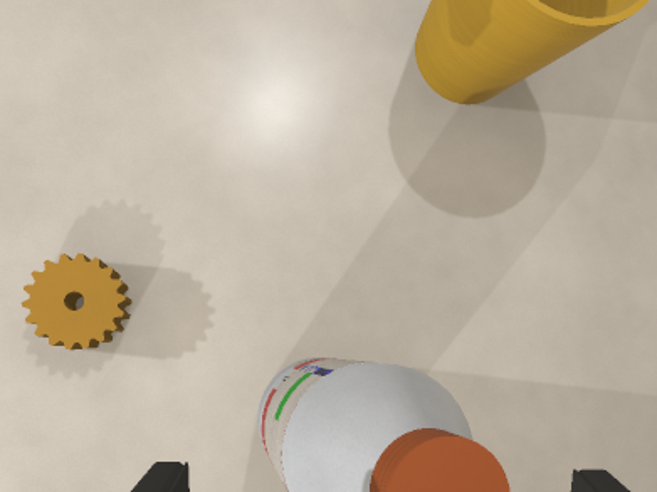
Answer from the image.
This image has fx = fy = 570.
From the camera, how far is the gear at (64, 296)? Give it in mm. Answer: 239 mm
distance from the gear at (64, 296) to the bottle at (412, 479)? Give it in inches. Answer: 7.1 in
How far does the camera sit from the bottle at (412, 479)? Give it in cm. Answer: 12.1 cm
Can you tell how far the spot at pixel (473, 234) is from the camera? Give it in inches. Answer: 12.1 in
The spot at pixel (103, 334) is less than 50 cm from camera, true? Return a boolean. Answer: true
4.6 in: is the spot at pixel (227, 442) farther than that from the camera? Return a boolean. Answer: true
